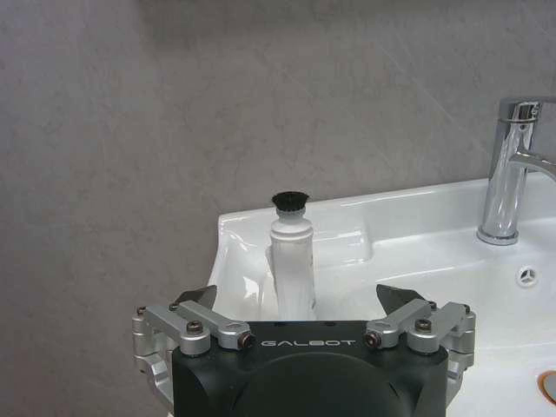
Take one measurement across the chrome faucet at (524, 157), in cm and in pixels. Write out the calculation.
True span ≈ 19.1 cm
Opposite edges: (509, 244), (535, 97)
Span in the image = √((535 - 509)² + (244 - 97)²) = 149 px
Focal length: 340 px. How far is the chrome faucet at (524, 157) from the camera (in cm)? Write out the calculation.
Depth = focal length · true span / span in the image = 340 · 19.1 / 149 = 43.6 cm
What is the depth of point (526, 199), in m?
0.506
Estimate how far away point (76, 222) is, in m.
0.517
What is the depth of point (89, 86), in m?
0.454
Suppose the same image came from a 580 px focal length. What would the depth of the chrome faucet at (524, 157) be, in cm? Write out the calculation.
Depth = focal length · true span / span in the image = 580 · 19.1 / 149 = 74.3 cm
